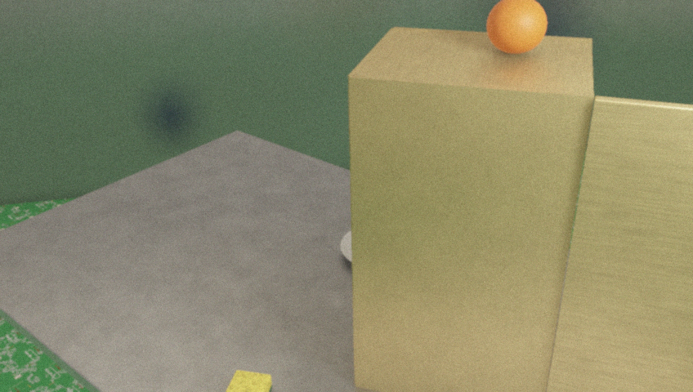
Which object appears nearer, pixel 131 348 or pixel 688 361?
pixel 688 361

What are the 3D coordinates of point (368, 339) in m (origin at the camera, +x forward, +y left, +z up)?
(1.067, -0.036, -0.227)

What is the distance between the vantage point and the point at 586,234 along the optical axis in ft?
2.83

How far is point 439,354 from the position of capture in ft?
3.41

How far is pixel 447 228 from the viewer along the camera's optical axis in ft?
3.04

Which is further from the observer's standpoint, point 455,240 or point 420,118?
point 455,240

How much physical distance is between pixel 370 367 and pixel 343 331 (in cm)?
16.2

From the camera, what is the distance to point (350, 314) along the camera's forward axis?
4.229ft

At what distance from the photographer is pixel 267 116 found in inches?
140.02

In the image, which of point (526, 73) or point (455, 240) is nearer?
point (526, 73)

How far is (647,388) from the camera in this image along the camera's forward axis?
938 millimetres

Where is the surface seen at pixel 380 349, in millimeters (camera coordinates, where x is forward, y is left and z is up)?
(1070, -54, -244)

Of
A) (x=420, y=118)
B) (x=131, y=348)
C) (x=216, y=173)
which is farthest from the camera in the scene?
(x=216, y=173)

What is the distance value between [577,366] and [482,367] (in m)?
0.14

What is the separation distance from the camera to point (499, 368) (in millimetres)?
1017

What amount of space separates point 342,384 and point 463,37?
1.948 feet

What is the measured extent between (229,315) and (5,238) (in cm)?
63.4

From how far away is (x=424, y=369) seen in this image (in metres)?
1.06

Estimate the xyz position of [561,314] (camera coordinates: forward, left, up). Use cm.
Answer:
(92.9, -29.7, -16.3)

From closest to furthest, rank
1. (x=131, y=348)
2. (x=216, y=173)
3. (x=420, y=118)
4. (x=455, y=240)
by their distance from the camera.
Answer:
(x=420, y=118), (x=455, y=240), (x=131, y=348), (x=216, y=173)

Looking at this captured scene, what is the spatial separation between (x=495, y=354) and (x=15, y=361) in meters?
2.10

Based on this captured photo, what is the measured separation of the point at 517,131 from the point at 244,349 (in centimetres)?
65.1

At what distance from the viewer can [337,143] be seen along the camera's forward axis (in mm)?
3701
